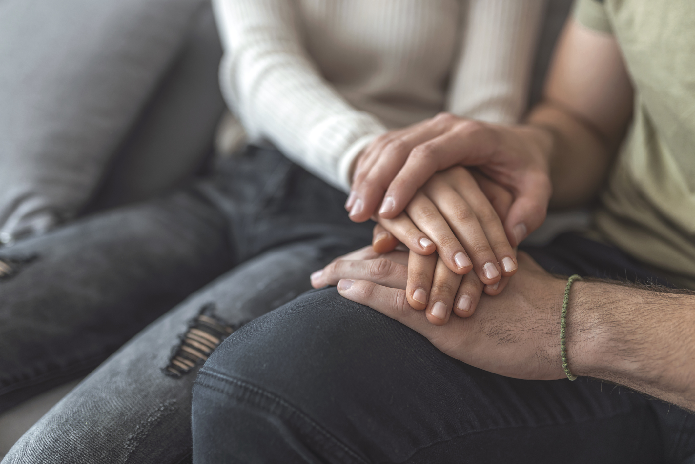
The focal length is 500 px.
Q1. how far between the green woven bracelet near <564, 326> and point <178, 387>
Roughly is fine.
A1. Approx. 0.28 metres.

Q2. What distance is the green woven bracelet near <564, 326> from the camera at? Roughly is fine.
A2. Approx. 0.33 metres.

Q3. does point <497, 352> sit closer to the lens than point <65, 280> does
A3. Yes.

Q4. So is point <631, 299> further from the camera than 0.6 metres, would you say?
A4. No.

Q5. Could you estimate how far point <178, 387> is from the camera? Roughly is fine.
A5. Approx. 0.38 metres.

